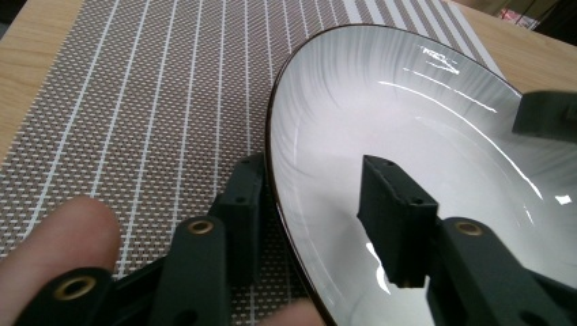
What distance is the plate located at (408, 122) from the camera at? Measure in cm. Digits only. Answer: 16
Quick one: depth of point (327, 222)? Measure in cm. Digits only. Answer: 10
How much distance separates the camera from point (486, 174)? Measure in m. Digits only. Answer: 0.16
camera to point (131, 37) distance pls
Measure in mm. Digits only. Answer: 131
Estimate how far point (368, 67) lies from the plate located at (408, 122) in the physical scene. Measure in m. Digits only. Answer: 0.04
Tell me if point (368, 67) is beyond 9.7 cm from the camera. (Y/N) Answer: Y
